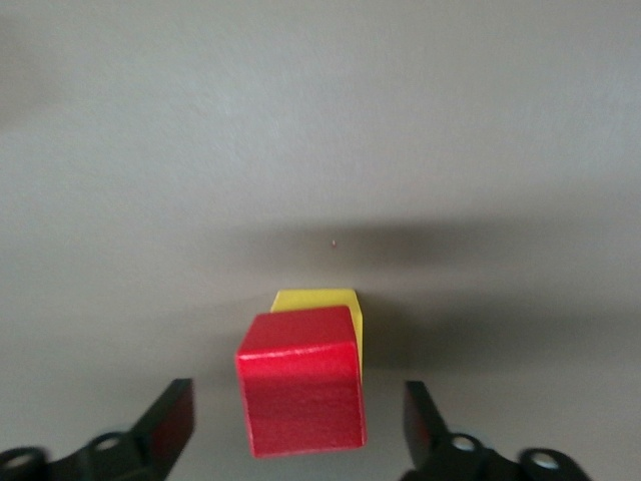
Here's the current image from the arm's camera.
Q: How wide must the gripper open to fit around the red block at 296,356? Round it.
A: about 0.05 metres
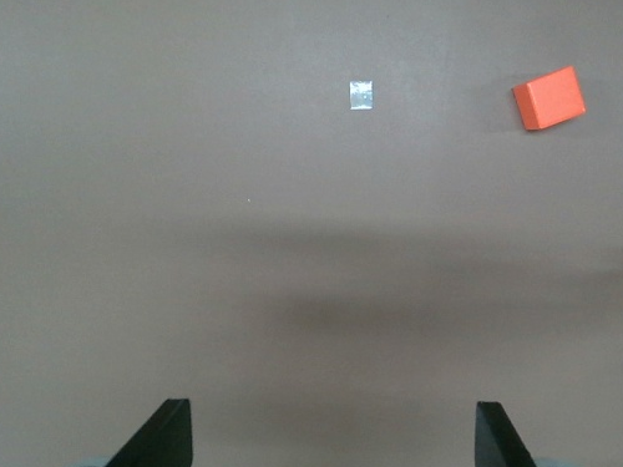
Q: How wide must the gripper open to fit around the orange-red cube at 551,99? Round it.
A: about 0.06 metres
